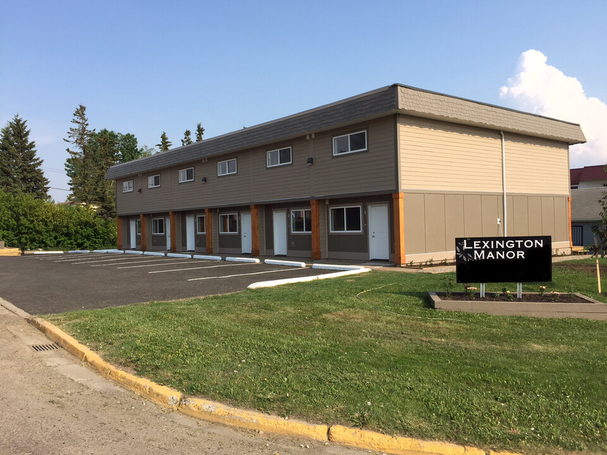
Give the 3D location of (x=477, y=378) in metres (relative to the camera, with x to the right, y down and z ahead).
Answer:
(1.87, 1.62, 5.13)

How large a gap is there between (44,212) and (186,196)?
50.9ft

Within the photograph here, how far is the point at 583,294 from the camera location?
9375 mm

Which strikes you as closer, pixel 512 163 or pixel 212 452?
pixel 212 452

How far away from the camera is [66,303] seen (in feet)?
35.6

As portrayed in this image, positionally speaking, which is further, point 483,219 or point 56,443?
point 483,219

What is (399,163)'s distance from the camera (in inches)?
679

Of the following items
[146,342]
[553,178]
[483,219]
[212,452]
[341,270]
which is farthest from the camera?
[553,178]

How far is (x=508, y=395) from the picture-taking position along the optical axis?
4.67m

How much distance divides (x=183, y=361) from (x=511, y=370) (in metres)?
3.88

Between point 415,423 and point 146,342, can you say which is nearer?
point 415,423

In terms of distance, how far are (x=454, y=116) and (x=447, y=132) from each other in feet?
2.92

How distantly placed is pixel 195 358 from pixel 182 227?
2618cm

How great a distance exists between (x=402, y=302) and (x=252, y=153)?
16.5 metres

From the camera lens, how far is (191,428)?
4.48m

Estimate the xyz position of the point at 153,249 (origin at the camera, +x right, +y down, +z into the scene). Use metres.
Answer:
(-10.78, 1.61, 34.34)

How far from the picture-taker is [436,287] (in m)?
10.7

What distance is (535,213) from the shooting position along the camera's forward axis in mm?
22562

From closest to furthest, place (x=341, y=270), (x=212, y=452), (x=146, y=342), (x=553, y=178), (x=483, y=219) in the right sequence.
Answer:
1. (x=212, y=452)
2. (x=146, y=342)
3. (x=341, y=270)
4. (x=483, y=219)
5. (x=553, y=178)

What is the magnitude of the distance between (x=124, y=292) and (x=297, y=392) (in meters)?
8.65

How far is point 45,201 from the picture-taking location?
3969 cm

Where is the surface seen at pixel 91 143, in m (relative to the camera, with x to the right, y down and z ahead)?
(-32.04, -12.65, 72.25)

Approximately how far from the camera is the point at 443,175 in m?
18.9
